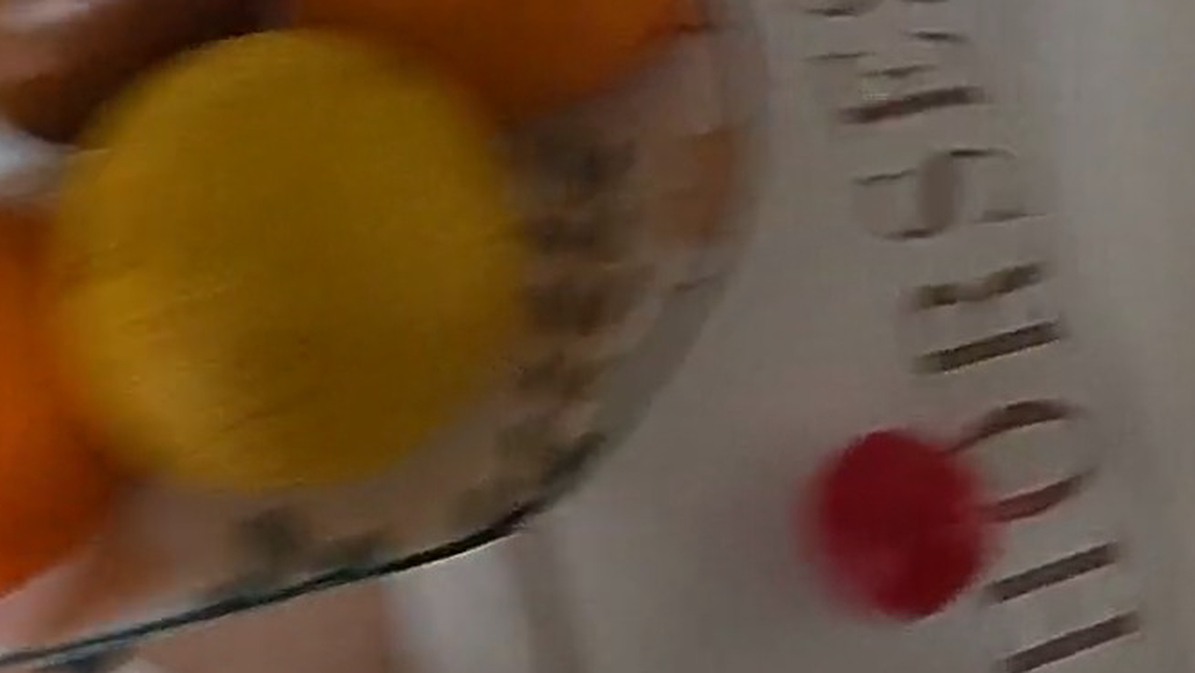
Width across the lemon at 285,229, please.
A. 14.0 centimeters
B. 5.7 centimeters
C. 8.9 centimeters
B
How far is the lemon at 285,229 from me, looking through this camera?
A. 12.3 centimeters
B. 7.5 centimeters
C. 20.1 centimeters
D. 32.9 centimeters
A
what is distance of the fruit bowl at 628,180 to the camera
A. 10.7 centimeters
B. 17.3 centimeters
B
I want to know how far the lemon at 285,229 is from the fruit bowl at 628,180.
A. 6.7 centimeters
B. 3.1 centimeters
A
